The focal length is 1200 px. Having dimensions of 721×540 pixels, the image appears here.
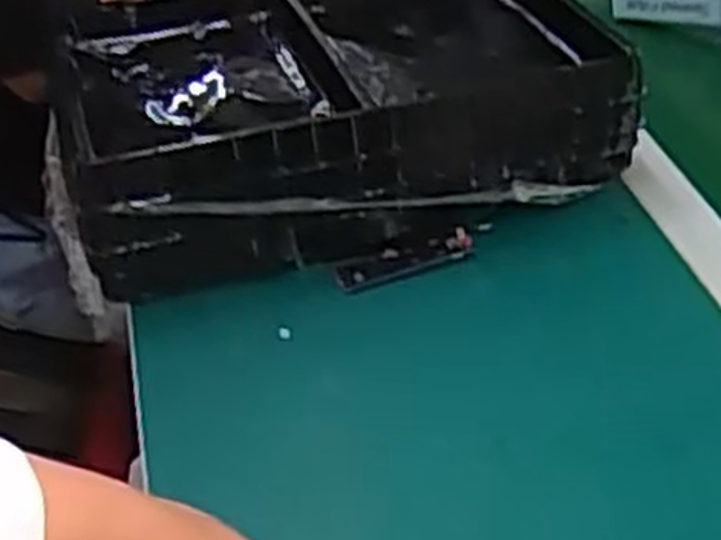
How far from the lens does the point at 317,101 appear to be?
0.833 m

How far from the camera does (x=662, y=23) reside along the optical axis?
102.2 cm

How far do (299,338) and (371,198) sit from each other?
10.1 cm

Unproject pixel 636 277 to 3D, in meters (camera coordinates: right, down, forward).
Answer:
(0.171, 0.005, 0.738)

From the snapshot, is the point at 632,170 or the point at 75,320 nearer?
the point at 632,170

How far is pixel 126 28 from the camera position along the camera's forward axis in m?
0.916

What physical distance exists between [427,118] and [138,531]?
438 millimetres

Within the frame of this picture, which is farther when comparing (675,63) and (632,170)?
(675,63)

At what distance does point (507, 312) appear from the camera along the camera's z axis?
0.736m

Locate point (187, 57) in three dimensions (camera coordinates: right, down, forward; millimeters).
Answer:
(-135, -166, 937)

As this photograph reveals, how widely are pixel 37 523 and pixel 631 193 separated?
54.2cm

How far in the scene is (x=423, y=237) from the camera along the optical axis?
77.5cm

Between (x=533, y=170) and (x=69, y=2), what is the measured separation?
1.327 feet

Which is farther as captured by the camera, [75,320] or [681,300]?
[75,320]

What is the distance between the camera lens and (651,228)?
78.6 centimetres

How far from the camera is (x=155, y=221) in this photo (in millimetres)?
735

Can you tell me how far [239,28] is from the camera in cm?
94.1

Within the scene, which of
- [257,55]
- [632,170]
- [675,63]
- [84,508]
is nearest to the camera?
[84,508]

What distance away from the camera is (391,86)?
91.6 cm

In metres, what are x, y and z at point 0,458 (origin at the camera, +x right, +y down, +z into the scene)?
(-0.112, 0.059, 0.375)

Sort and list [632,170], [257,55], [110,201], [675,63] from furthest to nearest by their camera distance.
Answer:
1. [675,63]
2. [257,55]
3. [632,170]
4. [110,201]

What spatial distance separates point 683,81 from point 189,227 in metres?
0.528

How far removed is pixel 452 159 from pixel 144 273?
0.682 ft
